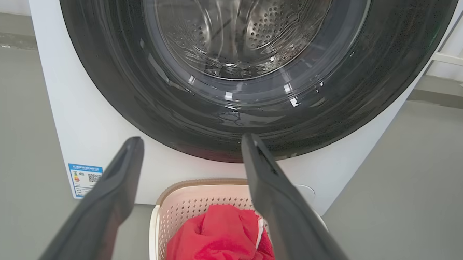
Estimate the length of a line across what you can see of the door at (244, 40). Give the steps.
Physical span ≈ 45.4 cm
Edge pixels: (70, 40), (440, 40)
Span in the image = 440 - 70 = 370 px
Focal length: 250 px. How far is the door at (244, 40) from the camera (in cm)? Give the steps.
Depth = focal length * physical span / span in the image = 250 * 45.4 / 370 = 30.7 cm
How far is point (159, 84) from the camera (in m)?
0.357
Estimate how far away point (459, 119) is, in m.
1.069
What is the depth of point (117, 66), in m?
0.327
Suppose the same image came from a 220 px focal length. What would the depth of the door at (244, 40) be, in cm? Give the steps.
Depth = focal length * physical span / span in the image = 220 * 45.4 / 370 = 27.0 cm
